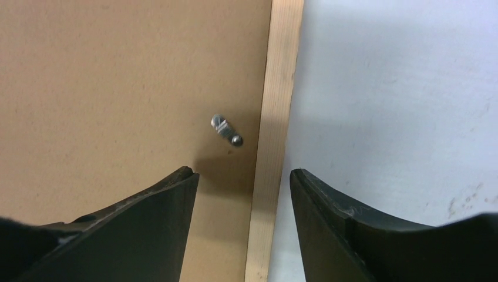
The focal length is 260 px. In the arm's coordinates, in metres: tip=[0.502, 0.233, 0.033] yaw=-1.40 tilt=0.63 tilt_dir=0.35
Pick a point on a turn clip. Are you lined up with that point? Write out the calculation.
Turn clip: pixel (226, 131)
Going straight down, the gripper lands at: (244, 164)
Gap right in the image ≈ -0.011 m
Gap up in the image ≈ 0.021 m
Image right, in the arm's axes = (cos(yaw), sin(yaw)) = (cos(-1.40), sin(-1.40)) = (0.170, -0.985)
Image up, in the arm's axes = (-sin(yaw), cos(yaw)) = (0.985, 0.170)
Move = gap right · image right + gap up · image up = -0.011 · (0.170, -0.985) + 0.021 · (0.985, 0.170) = (0.019, 0.014) m
Target = tip + move = (0.502, 0.233) + (0.019, 0.014) = (0.521, 0.247) m
Distance to move = √(0.019² + 0.014²) = 0.024 m
Lined up (within 0.02 m)? 0.024 ≥ 0.02, so no
